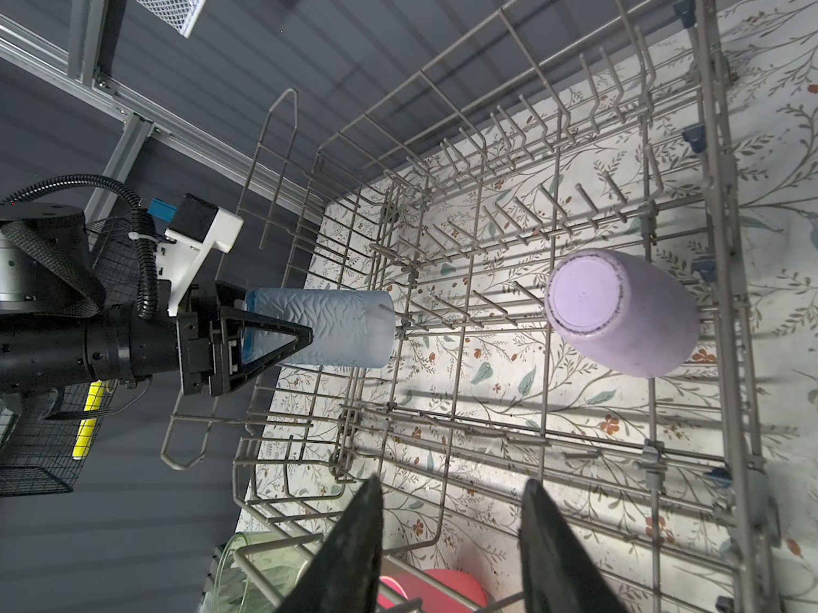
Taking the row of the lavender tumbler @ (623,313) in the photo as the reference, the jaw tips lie below it.
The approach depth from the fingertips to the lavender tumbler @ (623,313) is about 4.2 in.
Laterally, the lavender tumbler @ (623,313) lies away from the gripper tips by 3.5 in to the right.
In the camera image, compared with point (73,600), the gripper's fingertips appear higher.
